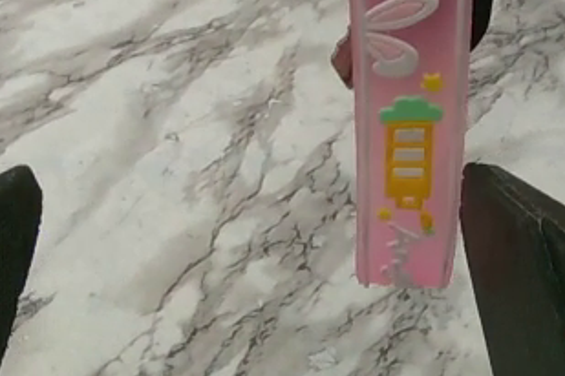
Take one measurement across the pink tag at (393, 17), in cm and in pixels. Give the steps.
Actual span: about 1.7 cm
Edges: (351, 17), (470, 17)
Span in the image = 470 - 351 = 119 px
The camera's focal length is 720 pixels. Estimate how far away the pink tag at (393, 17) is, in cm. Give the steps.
Depth = focal length * actual span / span in the image = 720 * 1.7 / 119 = 10.3 cm
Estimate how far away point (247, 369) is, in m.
0.270
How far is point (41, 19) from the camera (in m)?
0.461
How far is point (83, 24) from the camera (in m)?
0.455
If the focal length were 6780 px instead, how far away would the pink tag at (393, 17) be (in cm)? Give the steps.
Depth = focal length * actual span / span in the image = 6780 * 1.7 / 119 = 96.9 cm
